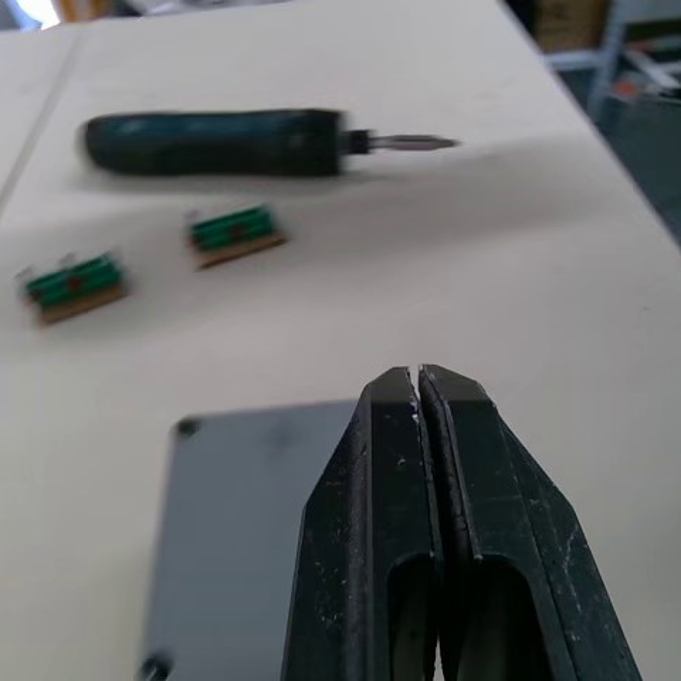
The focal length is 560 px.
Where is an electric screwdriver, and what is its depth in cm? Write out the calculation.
Position in the image: (292, 142)
Opposite edges: (84, 143), (457, 143)
Apparent size = 457 - 84 = 373 px
Real size: about 23.3 cm
Depth = focal length * real size / apparent size = 560 * 23.3 / 373 = 35.0 cm
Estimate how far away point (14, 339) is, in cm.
27.3
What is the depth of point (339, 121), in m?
0.32
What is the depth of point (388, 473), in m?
0.07
